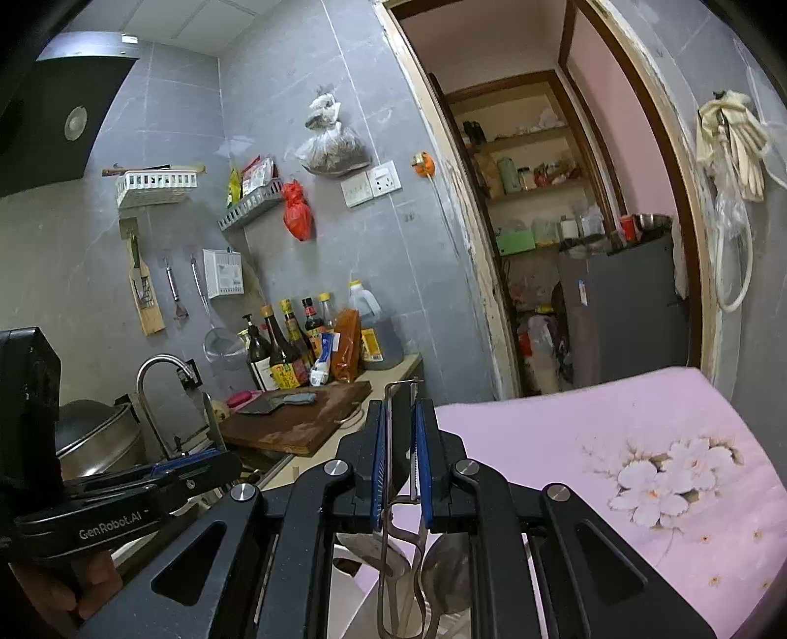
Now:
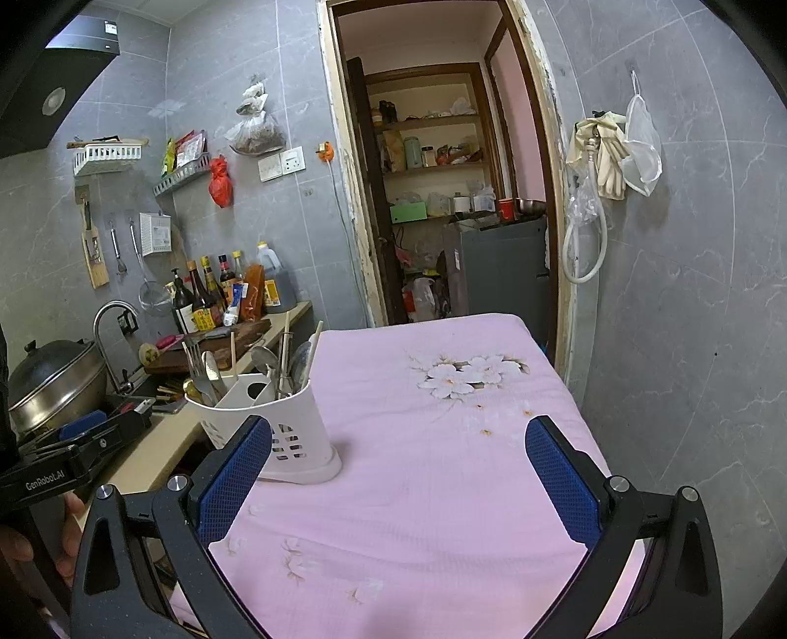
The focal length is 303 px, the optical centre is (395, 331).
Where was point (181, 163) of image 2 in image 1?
[247, 191]
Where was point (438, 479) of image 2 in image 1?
out of view
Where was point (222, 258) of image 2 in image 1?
[306, 302]
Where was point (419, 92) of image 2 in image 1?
[502, 109]
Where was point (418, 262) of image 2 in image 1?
[529, 298]
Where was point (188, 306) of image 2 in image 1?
[265, 360]
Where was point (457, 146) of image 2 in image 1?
[553, 164]
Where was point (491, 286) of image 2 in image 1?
[622, 322]
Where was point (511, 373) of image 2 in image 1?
[724, 467]
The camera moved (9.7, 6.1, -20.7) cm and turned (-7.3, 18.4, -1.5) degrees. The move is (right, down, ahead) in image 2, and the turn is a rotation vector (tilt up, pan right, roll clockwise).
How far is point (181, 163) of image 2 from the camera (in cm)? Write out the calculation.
Same point in image 1: (247, 191)
Lens distortion: too large to triangulate
Depth: about 76.0 cm
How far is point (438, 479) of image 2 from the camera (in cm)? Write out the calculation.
Same point in image 1: out of view, so can't triangulate
Depth: about 31.0 cm
